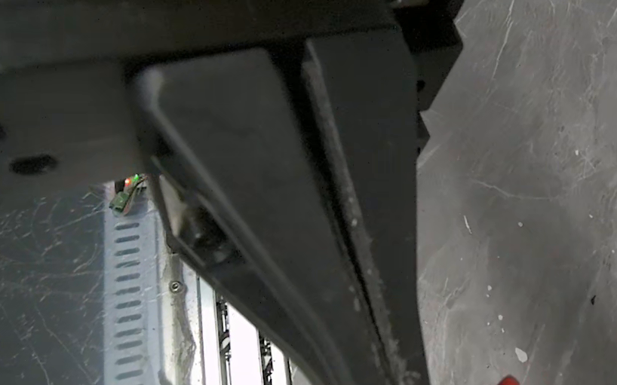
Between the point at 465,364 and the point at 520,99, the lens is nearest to the point at 465,364.
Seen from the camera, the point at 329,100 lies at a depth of 3.7 in.
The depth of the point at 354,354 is 3.6 in.
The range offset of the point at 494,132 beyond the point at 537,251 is 2.6 in.
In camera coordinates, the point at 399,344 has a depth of 3.6 in.
